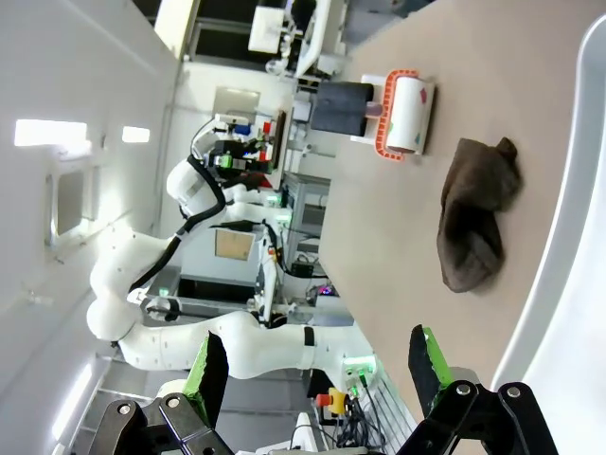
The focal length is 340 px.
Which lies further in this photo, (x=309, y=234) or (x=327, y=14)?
(x=309, y=234)

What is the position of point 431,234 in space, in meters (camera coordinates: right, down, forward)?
(0.169, 0.000, 0.435)

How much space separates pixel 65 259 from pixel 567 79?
322.8 centimetres

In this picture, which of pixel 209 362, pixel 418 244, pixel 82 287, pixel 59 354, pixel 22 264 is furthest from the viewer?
pixel 82 287

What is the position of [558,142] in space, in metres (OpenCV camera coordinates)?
(0.222, -0.080, 0.236)

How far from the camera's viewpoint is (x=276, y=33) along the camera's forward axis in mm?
4496

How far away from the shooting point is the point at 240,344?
72.6 cm

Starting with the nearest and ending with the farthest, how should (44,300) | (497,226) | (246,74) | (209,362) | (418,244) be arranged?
(209,362), (497,226), (418,244), (44,300), (246,74)

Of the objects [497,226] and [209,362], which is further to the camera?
[497,226]

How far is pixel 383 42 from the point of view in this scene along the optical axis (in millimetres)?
660

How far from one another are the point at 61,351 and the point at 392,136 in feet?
10.350

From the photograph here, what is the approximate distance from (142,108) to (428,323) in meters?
4.554

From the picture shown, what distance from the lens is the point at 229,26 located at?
5.007 m

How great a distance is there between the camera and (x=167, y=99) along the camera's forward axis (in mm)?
4923

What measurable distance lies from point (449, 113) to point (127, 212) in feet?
14.202

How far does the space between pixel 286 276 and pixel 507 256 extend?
2122mm

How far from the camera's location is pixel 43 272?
211.6cm

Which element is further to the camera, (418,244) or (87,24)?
(87,24)

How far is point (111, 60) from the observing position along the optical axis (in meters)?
2.735

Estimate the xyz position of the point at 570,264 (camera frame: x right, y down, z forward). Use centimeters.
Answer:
(20.7, 2.3, 21.0)

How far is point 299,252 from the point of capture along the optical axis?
232.0cm

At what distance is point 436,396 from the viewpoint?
3.65 inches

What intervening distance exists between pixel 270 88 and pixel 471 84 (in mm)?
5585
